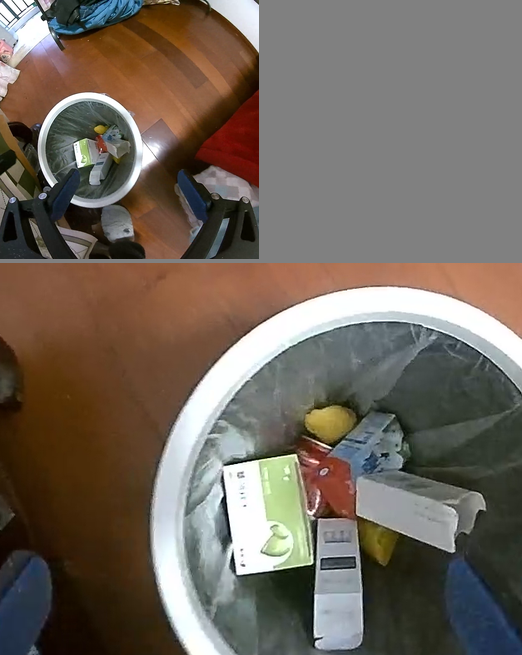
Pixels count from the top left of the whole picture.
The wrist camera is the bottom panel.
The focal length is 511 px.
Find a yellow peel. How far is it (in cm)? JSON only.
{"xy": [330, 416], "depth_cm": 44.0}
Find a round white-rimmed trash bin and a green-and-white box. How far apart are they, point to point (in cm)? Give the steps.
Round white-rimmed trash bin: at (172, 460), depth: about 24.6 cm
Green-and-white box: at (269, 524), depth: about 37.1 cm
Offset in the image plane: about 8.1 cm
Depth offset = 37.1 - 24.6 = 12.5 cm
Straight-line distance = sqrt(offset in the image plane^2 + depth offset^2) = sqrt(8.1^2 + 12.5^2) = 14.9 cm
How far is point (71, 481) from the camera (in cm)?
51.2
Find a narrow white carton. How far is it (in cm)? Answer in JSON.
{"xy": [336, 581], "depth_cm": 35.2}
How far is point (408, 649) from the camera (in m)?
0.299
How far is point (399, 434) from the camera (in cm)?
44.2
